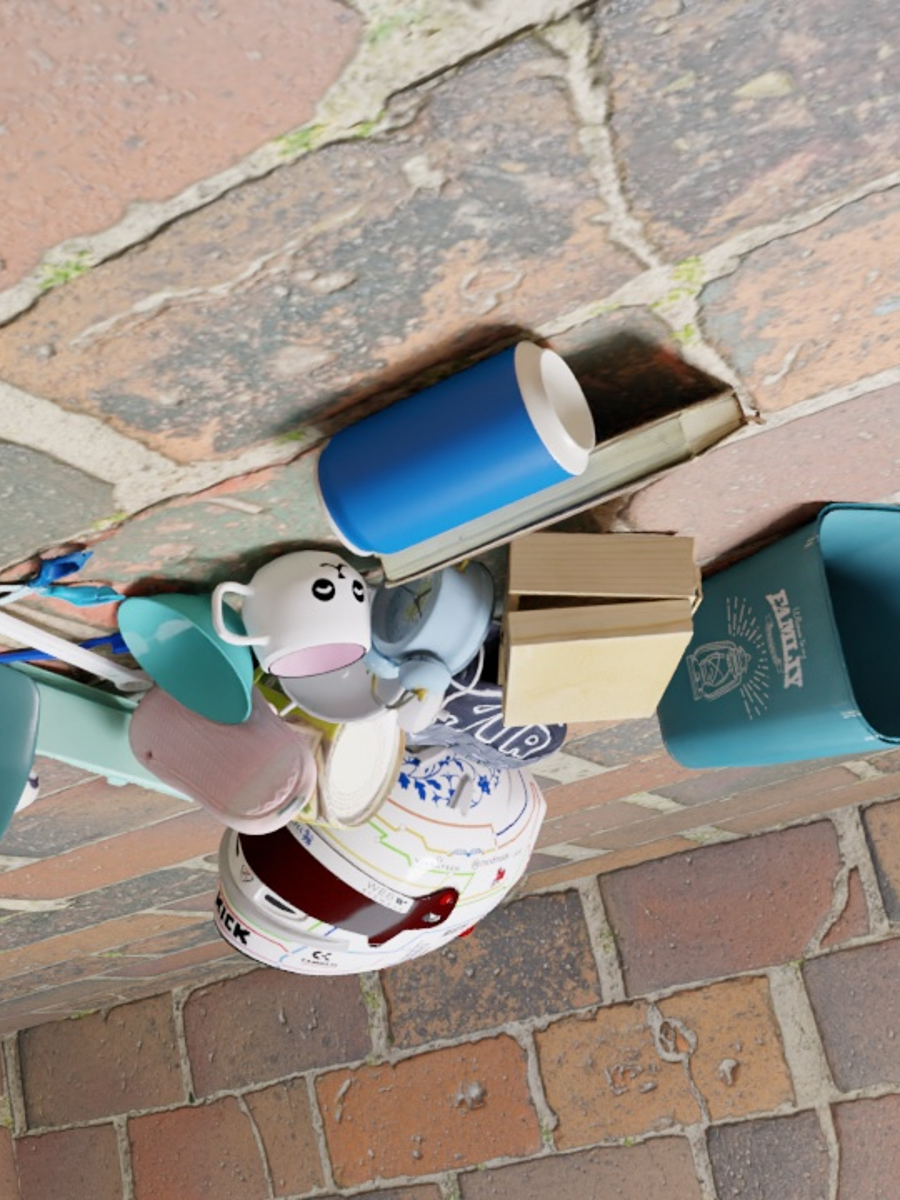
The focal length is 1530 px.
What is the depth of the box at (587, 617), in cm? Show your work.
Edge pixels: (502, 628), (692, 628)
Real span ≈ 14.0 cm
Span in the image = 692 − 502 = 190 px
Depth = focal length × real span / span in the image = 1530 × 14.0 / 190 = 112.7 cm
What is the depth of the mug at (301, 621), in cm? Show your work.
Edge pixels: (211, 611), (368, 611)
Real span ≈ 10.9 cm
Span in the image = 368 − 211 = 157 px
Depth = focal length × real span / span in the image = 1530 × 10.9 / 157 = 106.2 cm
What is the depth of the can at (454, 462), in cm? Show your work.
Edge pixels: (325, 509), (584, 392)
Real span ≈ 16.0 cm
Span in the image = √((584 − 325)² + (509 − 392)²) = 284 px
Depth = focal length × real span / span in the image = 1530 × 16.0 / 284 = 86.2 cm
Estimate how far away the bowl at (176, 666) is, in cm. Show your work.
Edge pixels: (138, 597), (239, 723)
Real span ≈ 11.6 cm
Span in the image = √((239 − 138)² + (723 − 597)²) = 161 px
Depth = focal length × real span / span in the image = 1530 × 11.6 / 161 = 110.2 cm
